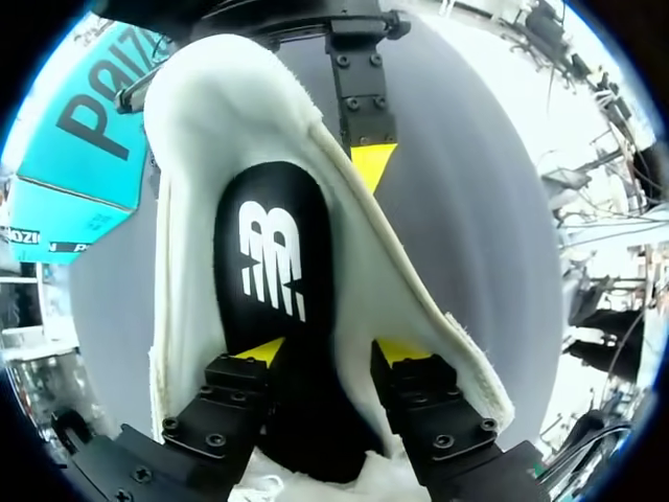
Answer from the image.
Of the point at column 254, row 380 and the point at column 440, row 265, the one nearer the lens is the point at column 254, row 380.
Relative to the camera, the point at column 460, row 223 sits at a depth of 13.8 centimetres.
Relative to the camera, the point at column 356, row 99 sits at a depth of 7.3 centimetres.
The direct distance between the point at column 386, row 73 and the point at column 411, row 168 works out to 10.9 centimetres.
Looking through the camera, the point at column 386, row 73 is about 15.0 centimetres away.
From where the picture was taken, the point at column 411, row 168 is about 14.2 centimetres away.
